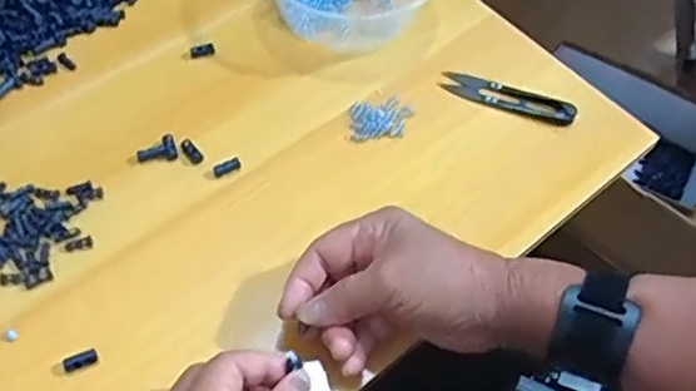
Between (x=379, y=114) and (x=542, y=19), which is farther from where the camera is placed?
(x=542, y=19)

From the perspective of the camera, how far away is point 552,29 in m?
1.34

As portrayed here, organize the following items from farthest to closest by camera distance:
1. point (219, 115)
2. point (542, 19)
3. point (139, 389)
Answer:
point (542, 19)
point (219, 115)
point (139, 389)

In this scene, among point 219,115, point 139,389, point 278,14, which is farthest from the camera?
point 278,14

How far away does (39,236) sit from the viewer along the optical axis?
0.44 metres

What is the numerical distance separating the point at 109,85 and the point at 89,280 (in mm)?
158

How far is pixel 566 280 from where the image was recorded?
0.35 metres

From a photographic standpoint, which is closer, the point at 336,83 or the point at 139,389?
the point at 139,389

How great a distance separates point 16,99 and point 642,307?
430 millimetres

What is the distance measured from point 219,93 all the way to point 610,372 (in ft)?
1.08

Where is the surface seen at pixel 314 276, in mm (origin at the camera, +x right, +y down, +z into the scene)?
(-19, 47, 405)

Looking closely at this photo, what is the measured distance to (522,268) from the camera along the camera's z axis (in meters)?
0.36

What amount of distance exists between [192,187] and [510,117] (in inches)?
9.40

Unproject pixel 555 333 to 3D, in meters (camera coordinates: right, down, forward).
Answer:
(0.104, 0.069, 0.351)

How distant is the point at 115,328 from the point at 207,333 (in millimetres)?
54

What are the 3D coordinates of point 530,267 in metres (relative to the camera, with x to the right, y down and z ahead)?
(0.095, 0.037, 0.364)

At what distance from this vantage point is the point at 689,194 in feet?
3.58

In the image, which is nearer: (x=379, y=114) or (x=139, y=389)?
(x=139, y=389)

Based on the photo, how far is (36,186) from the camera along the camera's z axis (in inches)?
18.21

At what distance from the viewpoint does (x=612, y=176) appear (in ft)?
1.66

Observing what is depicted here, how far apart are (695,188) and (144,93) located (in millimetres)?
895

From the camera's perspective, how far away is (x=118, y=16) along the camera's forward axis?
1.809 ft

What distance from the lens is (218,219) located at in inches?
18.17
